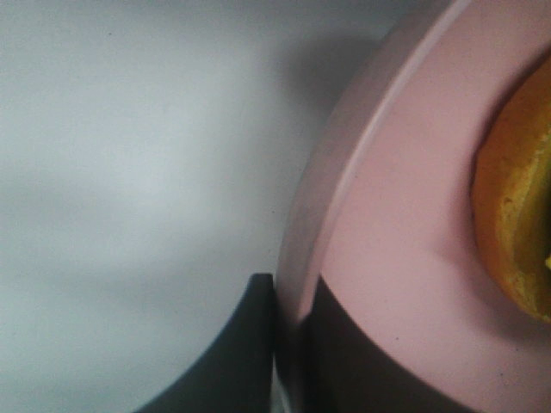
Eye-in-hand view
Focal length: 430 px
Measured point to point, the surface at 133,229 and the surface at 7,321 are 5 cm apart.
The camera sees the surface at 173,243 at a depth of 18 cm.
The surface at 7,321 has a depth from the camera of 15 cm.
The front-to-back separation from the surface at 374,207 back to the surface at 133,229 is 5 cm.
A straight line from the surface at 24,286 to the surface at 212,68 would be 11 cm long.
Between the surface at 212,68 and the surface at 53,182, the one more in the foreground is the surface at 53,182.
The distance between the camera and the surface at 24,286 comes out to 15 cm.
